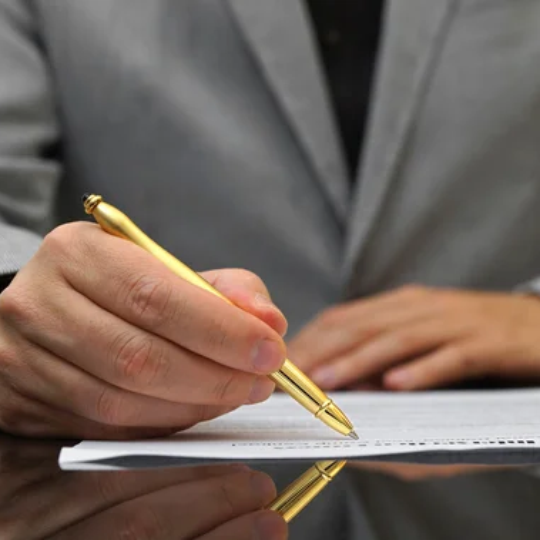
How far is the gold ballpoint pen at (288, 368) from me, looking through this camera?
The camera is 20.2 inches from the gold ballpoint pen at (288, 368).

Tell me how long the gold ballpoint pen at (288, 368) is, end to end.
It's about 4.9 inches long.

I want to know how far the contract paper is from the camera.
Its depth is about 21.9 inches.

